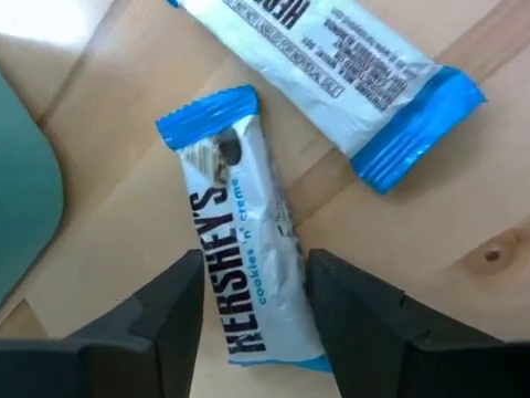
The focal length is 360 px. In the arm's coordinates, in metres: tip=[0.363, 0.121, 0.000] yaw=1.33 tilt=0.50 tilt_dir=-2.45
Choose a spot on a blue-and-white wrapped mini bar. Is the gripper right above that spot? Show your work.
Blue-and-white wrapped mini bar: pixel (244, 226)
Where the gripper would land: (258, 264)
Offset right in the image ~ -0.003 m
Offset up in the image ~ 0.013 m
Image right, in the arm's axes = (cos(yaw), sin(yaw)) = (cos(1.33), sin(1.33)) = (0.238, 0.971)
Image up, in the arm's axes = (-sin(yaw), cos(yaw)) = (-0.971, 0.238)
Move = offset right * image right + offset up * image up = -0.003 * (0.238, 0.971) + 0.013 * (-0.971, 0.238) = (-0.013, 0.000) m
Goal = tip + move = (0.363, 0.121) + (-0.013, 0.000) = (0.350, 0.121) m
Length of the move = sqrt((-0.013)**2 + 0.000**2) = 0.013 m
Lined up (within 0.02 m)? 0.013 < 0.02, so yes
